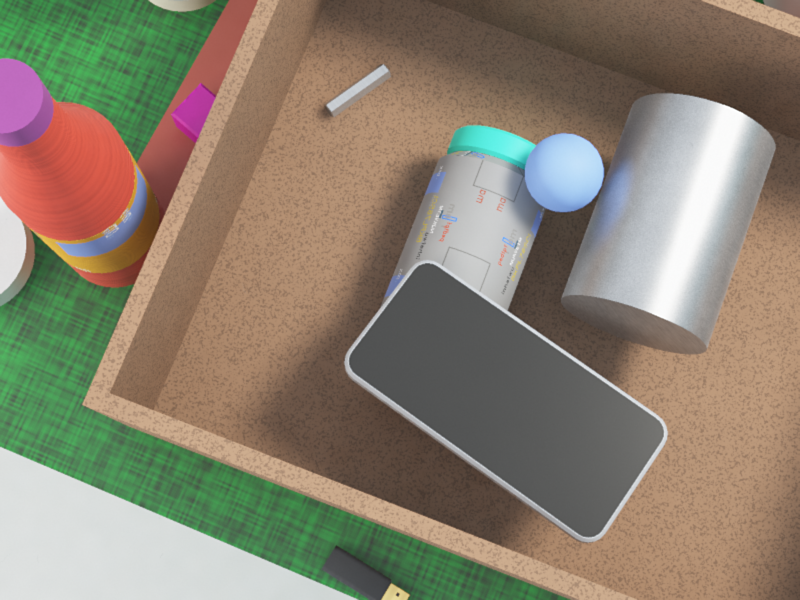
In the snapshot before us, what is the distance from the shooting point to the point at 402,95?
0.728 m

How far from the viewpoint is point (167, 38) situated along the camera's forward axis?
2.405ft

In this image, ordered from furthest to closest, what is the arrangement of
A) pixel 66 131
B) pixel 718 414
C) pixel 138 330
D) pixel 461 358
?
pixel 718 414, pixel 461 358, pixel 138 330, pixel 66 131

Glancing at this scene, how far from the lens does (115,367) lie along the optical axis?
1.895ft

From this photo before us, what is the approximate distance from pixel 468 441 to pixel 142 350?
163 mm

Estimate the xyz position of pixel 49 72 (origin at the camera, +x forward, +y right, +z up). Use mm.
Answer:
(727, -201, 131)

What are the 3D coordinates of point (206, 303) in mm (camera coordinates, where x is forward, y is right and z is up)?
(703, -107, -2)

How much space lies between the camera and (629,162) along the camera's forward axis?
63.7cm

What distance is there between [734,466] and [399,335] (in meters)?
0.210

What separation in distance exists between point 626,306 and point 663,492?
0.440 feet

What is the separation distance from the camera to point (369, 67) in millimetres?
731

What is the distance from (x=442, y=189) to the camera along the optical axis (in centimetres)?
66.3

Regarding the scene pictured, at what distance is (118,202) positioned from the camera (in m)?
0.581

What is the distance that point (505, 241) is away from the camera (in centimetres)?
65.4

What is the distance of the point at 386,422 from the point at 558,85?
21.9 centimetres

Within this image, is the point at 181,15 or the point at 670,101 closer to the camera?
the point at 670,101

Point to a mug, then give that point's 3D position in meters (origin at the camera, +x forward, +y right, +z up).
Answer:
(670, 223), at (0.615, 0.131, 0.037)

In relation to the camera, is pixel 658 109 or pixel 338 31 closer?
pixel 658 109
